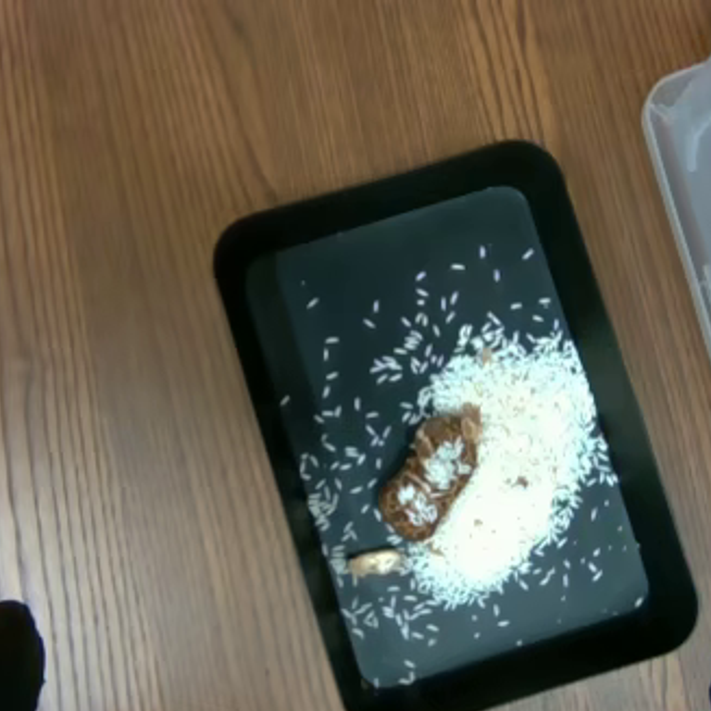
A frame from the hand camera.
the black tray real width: 19.8 centimeters
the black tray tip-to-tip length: 28.7 centimeters
